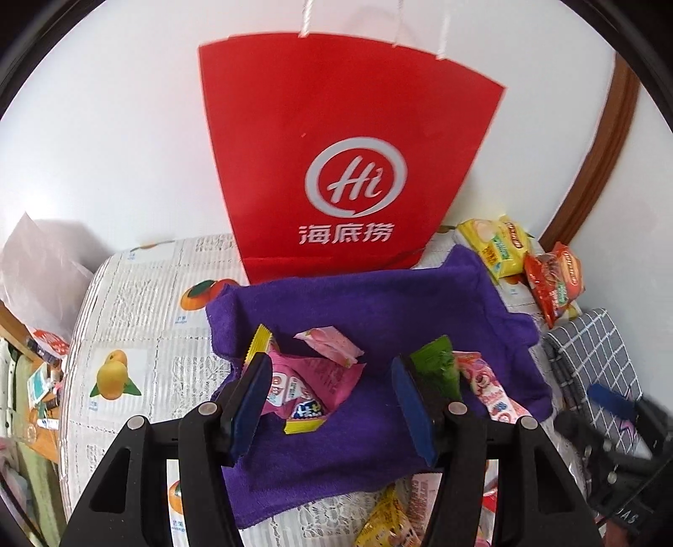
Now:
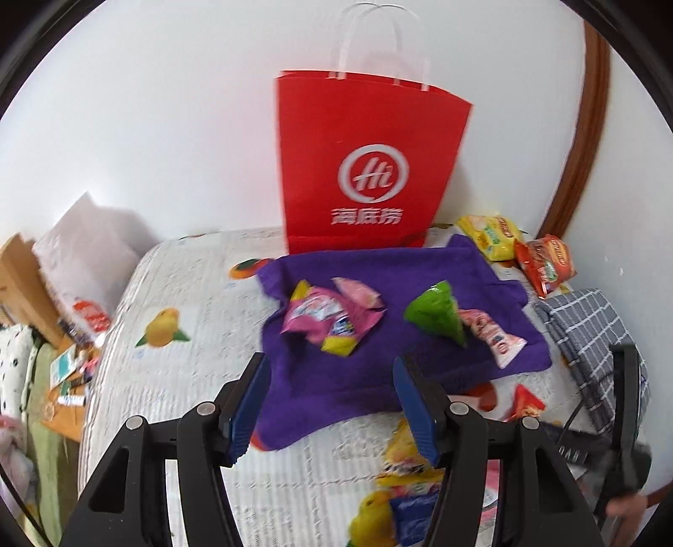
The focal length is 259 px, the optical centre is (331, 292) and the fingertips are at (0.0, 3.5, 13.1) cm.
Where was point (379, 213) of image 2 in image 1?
[362, 230]
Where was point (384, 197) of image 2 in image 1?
[371, 210]
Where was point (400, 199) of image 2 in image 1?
[392, 211]
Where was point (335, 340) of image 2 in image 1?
[298, 424]
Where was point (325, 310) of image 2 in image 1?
[284, 395]
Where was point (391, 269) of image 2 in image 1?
[377, 296]
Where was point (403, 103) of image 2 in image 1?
[403, 80]
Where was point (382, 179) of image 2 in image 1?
[368, 186]
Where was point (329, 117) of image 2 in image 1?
[289, 99]
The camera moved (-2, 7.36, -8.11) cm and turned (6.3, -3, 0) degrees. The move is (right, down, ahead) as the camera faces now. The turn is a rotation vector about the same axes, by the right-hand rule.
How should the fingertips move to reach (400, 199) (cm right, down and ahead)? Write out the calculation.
Match in image 1: (392, 211)
Lens distortion: too large to triangulate
Depth by eye ≈ 32.3 cm
Right of the camera ≈ 9.2 cm
Down from the camera ≈ -12.5 cm
From the fingertips = (right, down, depth) - fingertips = (9.2, -12.5, 32.3) - (0.0, 3.5, 13.1) = (9.2, -16.0, 19.2) cm
Between the fingers? no
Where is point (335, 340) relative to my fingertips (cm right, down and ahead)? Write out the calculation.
Match in image 1: (298, 424)
Lens distortion: too large to triangulate
Depth by eye ≈ 25.1 cm
Right of the camera ≈ 0.3 cm
Down from the camera ≈ 4.8 cm
From the fingertips = (right, down, depth) - fingertips = (0.3, 4.8, 25.1) - (0.0, 3.5, 13.1) = (0.3, 1.3, 12.0) cm
Between the fingers? no
